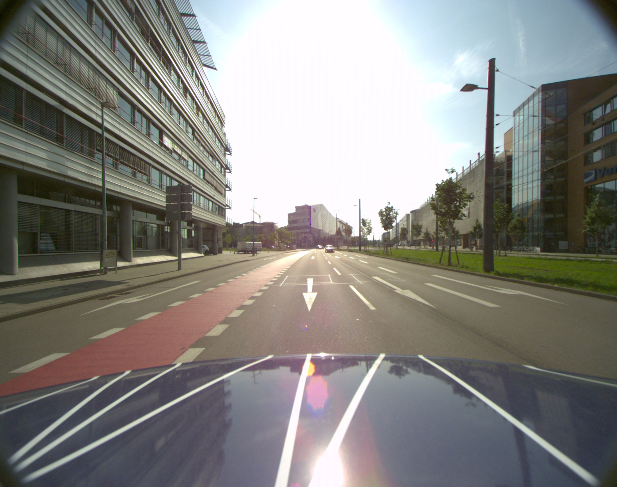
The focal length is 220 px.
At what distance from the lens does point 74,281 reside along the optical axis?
386 inches

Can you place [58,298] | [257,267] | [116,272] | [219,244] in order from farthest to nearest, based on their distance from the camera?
[219,244], [257,267], [116,272], [58,298]

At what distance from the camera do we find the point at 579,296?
575 cm

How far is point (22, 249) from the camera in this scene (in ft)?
29.8

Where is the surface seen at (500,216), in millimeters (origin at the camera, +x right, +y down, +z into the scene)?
(20948, -3179, 23784)

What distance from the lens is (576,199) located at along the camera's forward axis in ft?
116

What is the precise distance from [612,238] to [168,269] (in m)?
54.6

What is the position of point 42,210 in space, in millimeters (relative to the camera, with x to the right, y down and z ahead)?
(-12225, -1603, 9923)

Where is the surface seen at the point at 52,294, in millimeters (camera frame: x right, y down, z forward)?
(-8980, 1675, 7554)

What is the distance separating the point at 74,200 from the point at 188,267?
22.6 feet

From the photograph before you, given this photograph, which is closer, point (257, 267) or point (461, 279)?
point (461, 279)

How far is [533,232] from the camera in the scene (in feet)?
132

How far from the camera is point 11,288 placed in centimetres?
789

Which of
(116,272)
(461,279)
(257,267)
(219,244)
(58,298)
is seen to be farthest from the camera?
(219,244)

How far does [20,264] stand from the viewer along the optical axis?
28.4 ft

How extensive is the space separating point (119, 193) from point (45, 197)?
113 inches

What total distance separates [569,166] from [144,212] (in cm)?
6115

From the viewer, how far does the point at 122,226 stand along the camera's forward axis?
13645 mm

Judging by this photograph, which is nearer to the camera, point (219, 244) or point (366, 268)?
point (366, 268)

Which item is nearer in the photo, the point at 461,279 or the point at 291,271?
the point at 461,279

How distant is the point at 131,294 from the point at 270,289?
17.2 ft

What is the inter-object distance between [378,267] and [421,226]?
36.8 metres

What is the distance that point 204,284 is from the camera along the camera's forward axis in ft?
32.3
